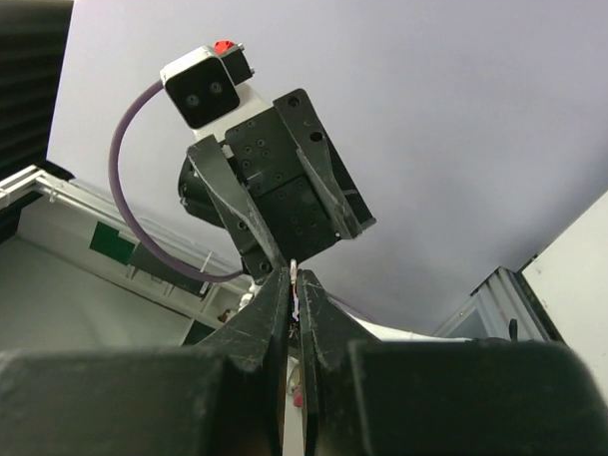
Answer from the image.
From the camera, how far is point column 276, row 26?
Along the camera's viewing axis, point column 276, row 26 is 61.3 cm out.
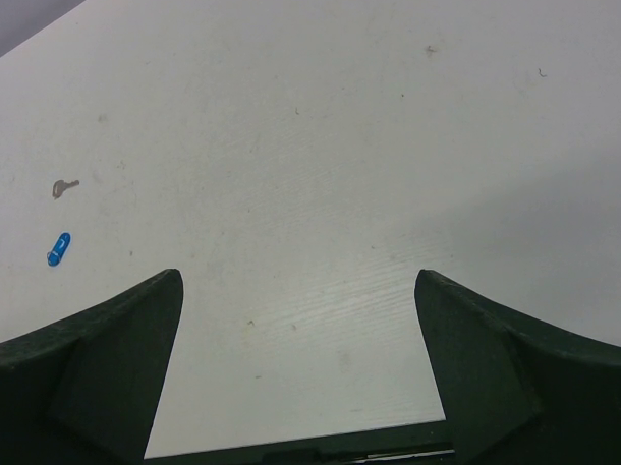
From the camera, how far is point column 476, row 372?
Along the camera's viewing axis, point column 476, row 372 is 9.8 cm out.
